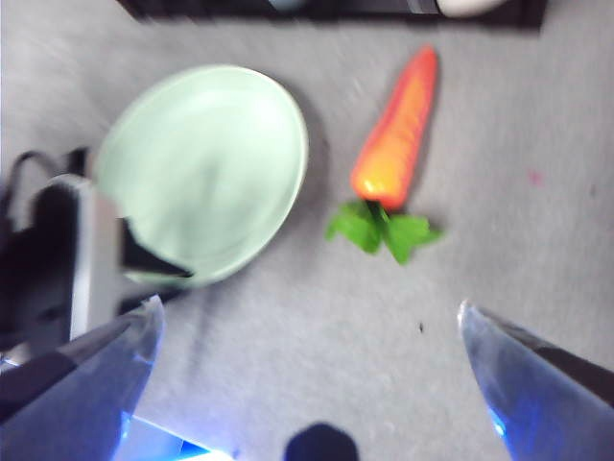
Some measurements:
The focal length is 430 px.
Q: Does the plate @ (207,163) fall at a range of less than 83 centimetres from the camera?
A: yes
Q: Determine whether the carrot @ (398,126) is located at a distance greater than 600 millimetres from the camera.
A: no
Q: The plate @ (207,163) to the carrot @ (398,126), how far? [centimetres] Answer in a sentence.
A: The distance separating the plate @ (207,163) and the carrot @ (398,126) is roughly 17.3 centimetres.
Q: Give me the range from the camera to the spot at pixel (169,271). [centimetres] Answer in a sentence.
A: In camera coordinates, the spot at pixel (169,271) has a depth of 30.6 centimetres.
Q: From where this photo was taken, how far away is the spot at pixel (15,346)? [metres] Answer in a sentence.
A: From the lens, the spot at pixel (15,346) is about 0.222 metres away.
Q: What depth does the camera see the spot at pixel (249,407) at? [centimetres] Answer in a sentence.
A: Seen from the camera, the spot at pixel (249,407) lies at a depth of 32.3 centimetres.
